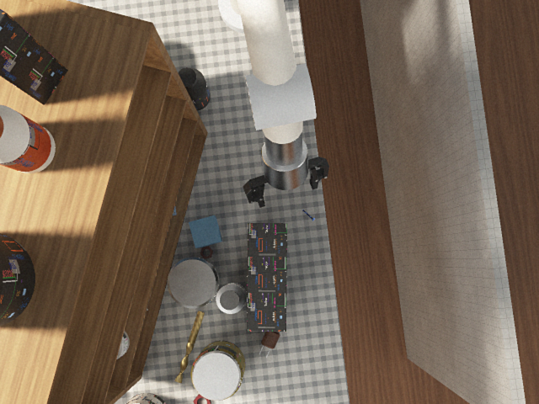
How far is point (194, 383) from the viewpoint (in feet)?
4.244

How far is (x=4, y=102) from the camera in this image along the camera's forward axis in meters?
0.784

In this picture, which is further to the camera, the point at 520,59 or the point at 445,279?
the point at 520,59

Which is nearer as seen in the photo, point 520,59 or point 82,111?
point 82,111

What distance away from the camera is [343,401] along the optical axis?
143.9 centimetres

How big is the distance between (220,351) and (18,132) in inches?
27.46

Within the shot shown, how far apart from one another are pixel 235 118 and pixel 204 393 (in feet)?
1.540

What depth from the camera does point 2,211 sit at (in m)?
0.777

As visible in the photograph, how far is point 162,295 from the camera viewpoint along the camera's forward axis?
1443mm

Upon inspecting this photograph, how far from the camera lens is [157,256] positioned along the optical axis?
4.195ft

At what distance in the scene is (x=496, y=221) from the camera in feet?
4.334

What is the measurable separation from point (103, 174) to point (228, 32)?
29.78 inches

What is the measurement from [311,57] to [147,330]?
1.194 meters

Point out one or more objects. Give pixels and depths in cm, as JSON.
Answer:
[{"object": "can", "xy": [193, 282], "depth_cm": 141.8}, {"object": "block", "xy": [205, 231], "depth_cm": 141.5}]

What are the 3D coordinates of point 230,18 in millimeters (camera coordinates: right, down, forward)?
(-66, -309, 1448)

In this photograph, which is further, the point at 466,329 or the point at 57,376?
the point at 466,329

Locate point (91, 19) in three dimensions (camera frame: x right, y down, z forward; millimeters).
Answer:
(-164, -167, 789)

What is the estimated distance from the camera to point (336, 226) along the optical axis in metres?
2.375
